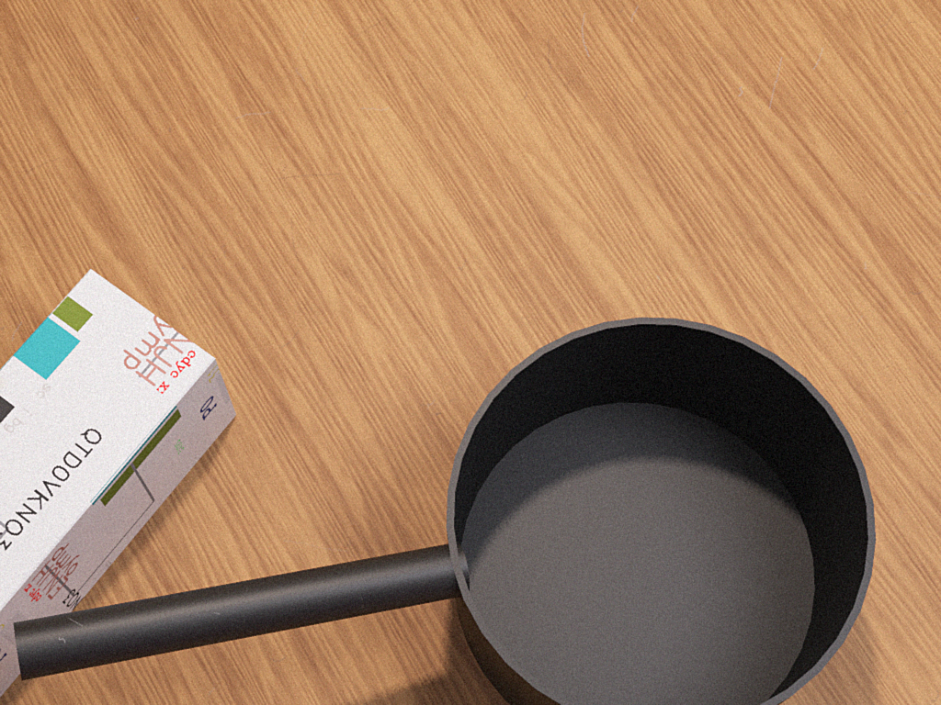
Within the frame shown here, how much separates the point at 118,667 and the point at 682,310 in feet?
1.008

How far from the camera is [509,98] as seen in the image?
82.9 cm

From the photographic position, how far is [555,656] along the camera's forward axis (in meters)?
0.724

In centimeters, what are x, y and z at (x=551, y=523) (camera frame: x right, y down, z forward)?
(3.7, 7.7, 74.6)

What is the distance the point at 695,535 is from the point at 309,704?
187 mm

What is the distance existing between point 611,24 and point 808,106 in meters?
0.108

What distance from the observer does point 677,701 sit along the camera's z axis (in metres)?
0.718

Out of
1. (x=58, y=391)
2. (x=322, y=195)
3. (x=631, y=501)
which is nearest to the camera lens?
(x=58, y=391)

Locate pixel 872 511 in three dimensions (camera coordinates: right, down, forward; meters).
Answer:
(0.159, 0.063, 0.655)

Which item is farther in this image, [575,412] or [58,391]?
[575,412]

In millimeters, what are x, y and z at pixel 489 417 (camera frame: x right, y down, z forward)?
(8, 27, 683)

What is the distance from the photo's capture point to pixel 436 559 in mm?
646

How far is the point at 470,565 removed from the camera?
739 millimetres

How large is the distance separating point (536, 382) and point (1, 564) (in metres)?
0.232

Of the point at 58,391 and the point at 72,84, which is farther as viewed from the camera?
the point at 72,84

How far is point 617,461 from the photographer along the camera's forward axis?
75.7cm

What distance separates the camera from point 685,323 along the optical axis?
26.90 inches

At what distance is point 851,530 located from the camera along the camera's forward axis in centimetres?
67.7

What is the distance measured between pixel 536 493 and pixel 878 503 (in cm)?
15.6

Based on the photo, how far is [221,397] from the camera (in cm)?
73.5

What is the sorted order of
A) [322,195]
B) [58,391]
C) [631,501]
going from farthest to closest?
[322,195]
[631,501]
[58,391]

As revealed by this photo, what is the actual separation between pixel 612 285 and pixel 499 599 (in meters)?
0.164

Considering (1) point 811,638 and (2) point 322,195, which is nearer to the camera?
(1) point 811,638
